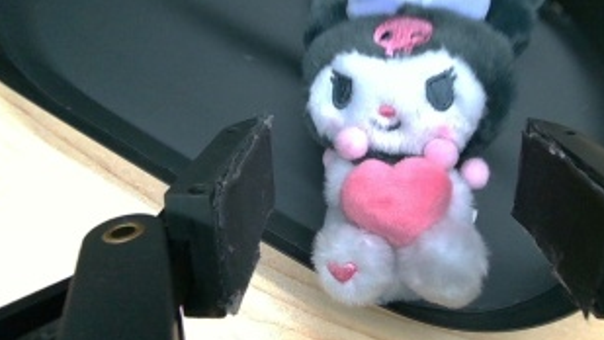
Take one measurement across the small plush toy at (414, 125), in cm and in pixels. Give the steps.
Actual span ≈ 6.0 cm
Edges: (308, 103), (490, 142)
Span in pixels = √((490 − 308)² + (142 − 103)²) = 186 px
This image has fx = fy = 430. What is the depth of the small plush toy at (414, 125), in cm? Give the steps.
Distance from the camera = focal length × actual span / span in pixels = 430 × 6.0 / 186 = 13.9 cm
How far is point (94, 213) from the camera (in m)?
0.16
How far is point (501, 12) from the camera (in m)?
0.15
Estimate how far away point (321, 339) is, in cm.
15.6
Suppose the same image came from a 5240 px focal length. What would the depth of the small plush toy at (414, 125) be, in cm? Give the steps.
Distance from the camera = focal length × actual span / span in pixels = 5240 × 6.0 / 186 = 169.0 cm
